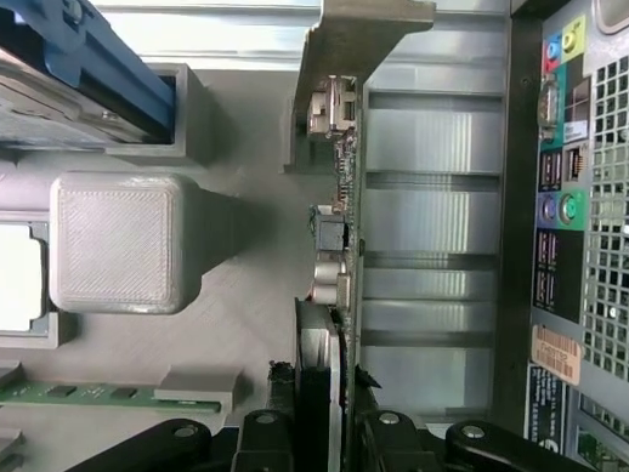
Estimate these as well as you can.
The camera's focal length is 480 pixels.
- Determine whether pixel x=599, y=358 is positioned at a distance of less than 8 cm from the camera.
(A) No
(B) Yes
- A
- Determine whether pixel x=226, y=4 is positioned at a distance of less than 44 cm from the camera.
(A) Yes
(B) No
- A
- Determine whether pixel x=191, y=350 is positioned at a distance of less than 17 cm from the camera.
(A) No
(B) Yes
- A
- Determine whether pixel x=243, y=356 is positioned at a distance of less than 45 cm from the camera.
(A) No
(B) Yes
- B
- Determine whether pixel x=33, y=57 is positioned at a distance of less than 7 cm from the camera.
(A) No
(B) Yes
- A
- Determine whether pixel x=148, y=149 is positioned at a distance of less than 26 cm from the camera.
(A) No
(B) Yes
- B
